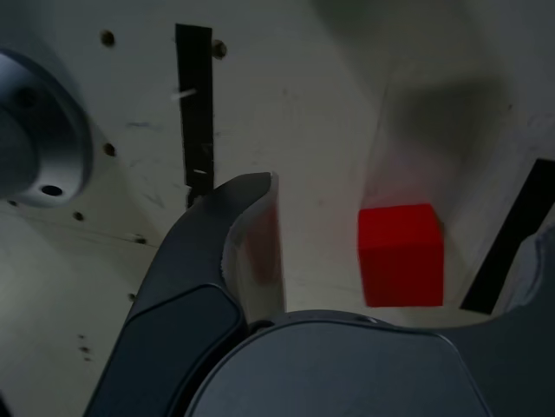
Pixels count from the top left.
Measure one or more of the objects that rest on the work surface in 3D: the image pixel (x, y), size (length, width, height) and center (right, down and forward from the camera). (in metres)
red cube: [401, 253], [0.039, 0.039, 0.042], [0.066, 0.024, 0.187] m

